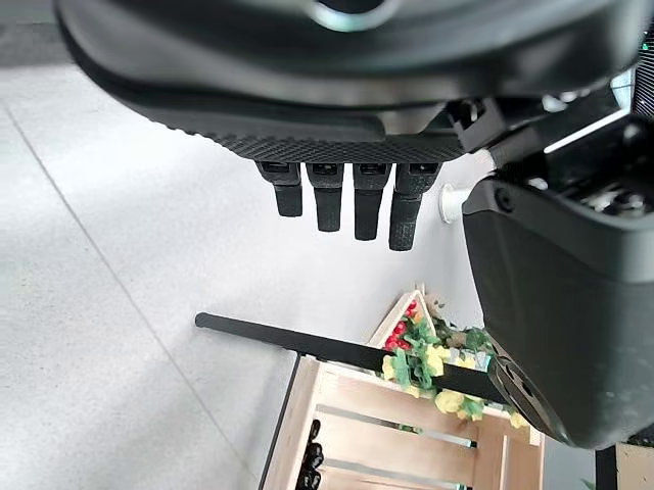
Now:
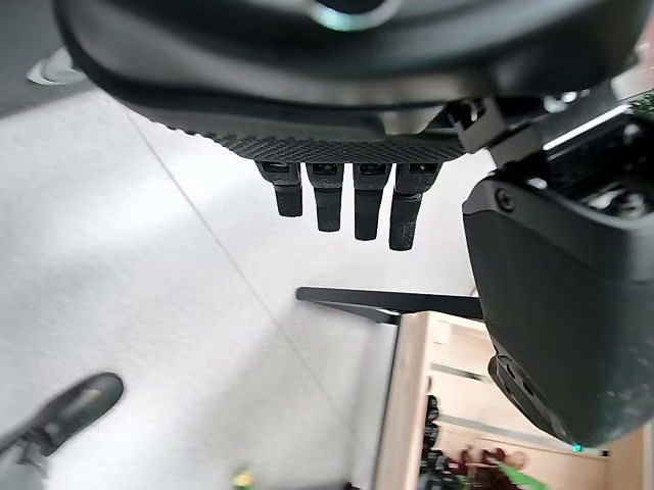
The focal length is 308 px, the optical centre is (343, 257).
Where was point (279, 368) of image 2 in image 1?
[165, 402]
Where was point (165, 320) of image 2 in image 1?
[21, 348]
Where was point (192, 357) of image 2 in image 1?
[53, 393]
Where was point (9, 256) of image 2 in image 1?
out of view
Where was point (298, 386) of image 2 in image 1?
[187, 421]
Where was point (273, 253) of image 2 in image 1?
[173, 275]
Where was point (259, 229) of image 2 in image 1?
[158, 248]
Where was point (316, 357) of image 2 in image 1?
[211, 389]
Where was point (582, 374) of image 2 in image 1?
on the gripper
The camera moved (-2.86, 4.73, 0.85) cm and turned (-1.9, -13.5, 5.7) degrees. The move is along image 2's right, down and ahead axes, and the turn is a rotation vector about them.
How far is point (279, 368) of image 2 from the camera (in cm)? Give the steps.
Same point in image 1: (165, 402)
Lens distortion: small
Without the rotation = (165, 402) rotated by (1.9, 13.5, -5.7) degrees = (266, 389)
Disparity in y = 389 - 368 = 21 px
Pixels from centre = 389 - 257 = 132 px
Depth = (focal length * move down - pixels from centre * move ahead) / disparity = (308 * 4.73 - 132 * 0.85) / 21 = (1456.84 - 112.2) / 21 = 1344.64 / 21 = 64.0 cm
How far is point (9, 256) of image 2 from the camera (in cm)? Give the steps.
Same point in image 1: out of view, so can't triangulate
Estimated depth: about 41.0 cm
